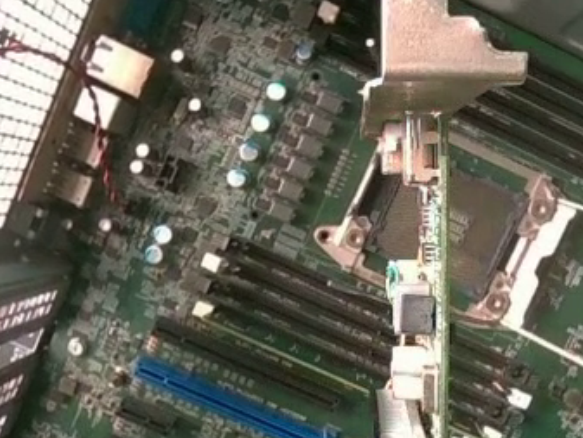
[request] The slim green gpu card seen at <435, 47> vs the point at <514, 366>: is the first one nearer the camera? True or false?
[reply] true
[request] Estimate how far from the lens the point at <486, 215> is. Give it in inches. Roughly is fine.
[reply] roughly 12 inches
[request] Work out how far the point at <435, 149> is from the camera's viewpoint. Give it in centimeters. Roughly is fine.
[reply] roughly 14 centimeters
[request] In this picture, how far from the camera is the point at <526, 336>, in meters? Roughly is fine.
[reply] roughly 0.28 meters
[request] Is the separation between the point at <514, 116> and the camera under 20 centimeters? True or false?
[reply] false
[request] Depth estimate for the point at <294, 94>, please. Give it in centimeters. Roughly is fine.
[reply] roughly 31 centimeters
